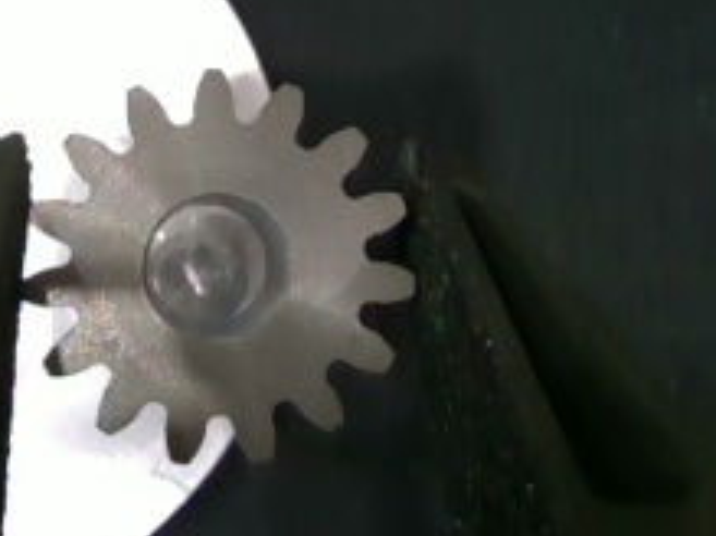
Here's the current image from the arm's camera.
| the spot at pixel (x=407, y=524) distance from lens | 19.0 centimetres |
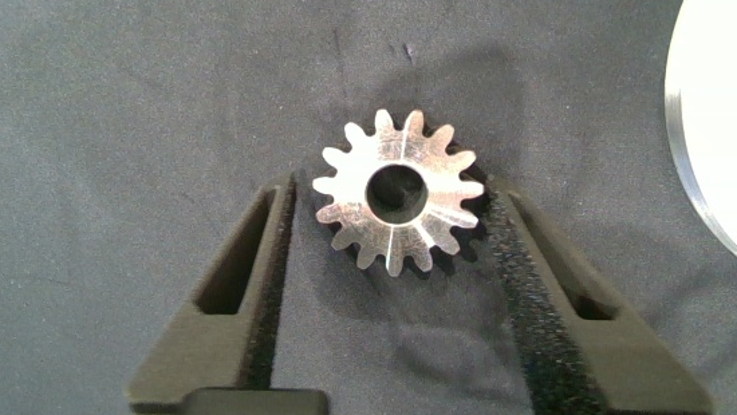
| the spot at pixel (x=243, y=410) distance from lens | 6.0 centimetres |
